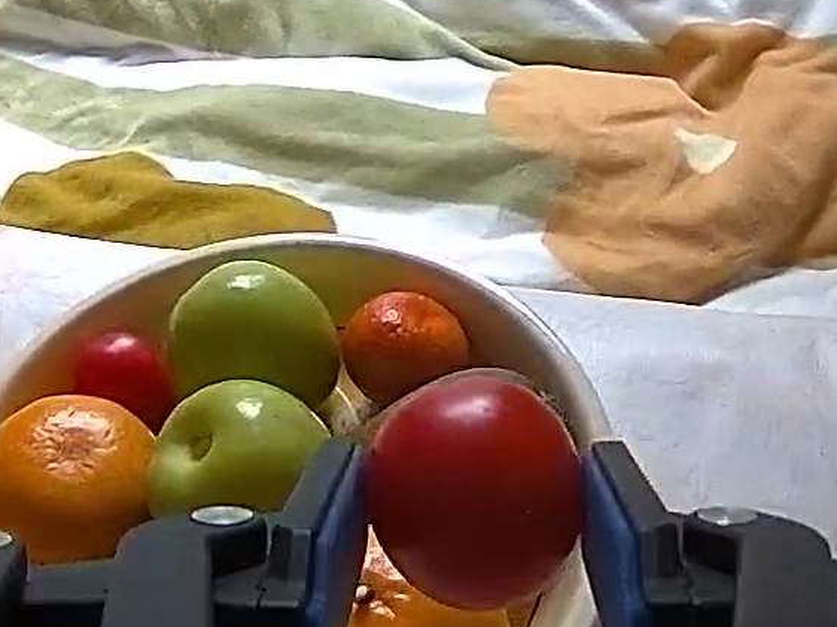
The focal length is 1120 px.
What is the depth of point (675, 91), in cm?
74.1
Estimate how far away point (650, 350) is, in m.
0.371
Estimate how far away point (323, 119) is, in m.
0.729
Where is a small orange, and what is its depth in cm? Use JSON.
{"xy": [63, 468], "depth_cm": 28.7}
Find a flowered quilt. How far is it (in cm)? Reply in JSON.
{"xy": [726, 17], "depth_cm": 77.5}
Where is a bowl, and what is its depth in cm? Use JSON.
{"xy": [344, 273], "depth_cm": 36.6}
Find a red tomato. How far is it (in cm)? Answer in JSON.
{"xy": [468, 468], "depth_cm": 13.5}
